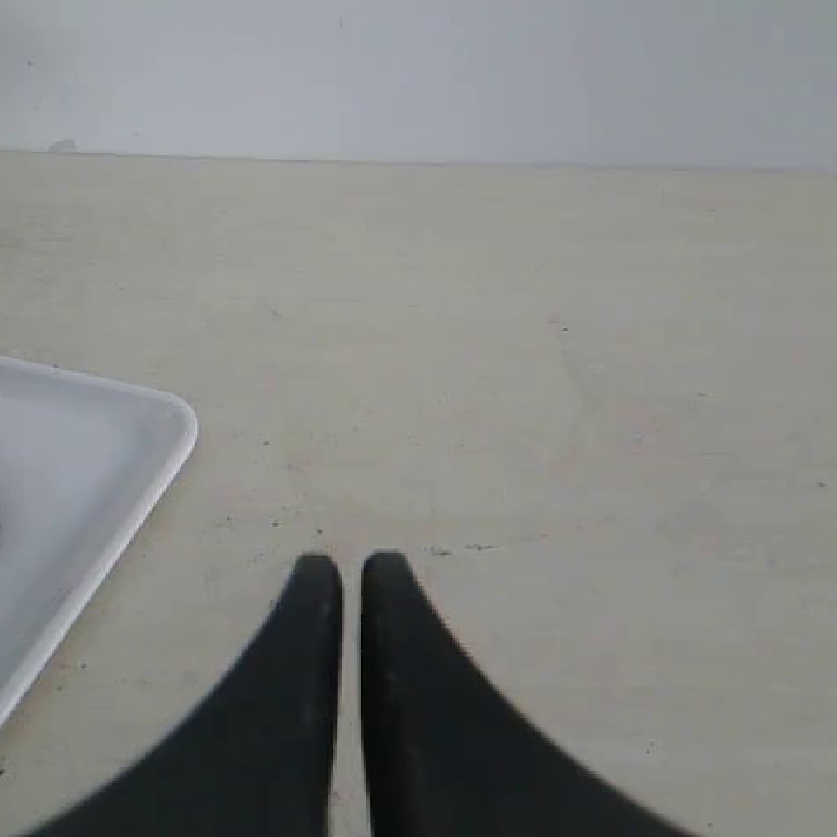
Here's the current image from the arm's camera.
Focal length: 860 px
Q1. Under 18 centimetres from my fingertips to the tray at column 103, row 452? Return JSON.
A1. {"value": false}

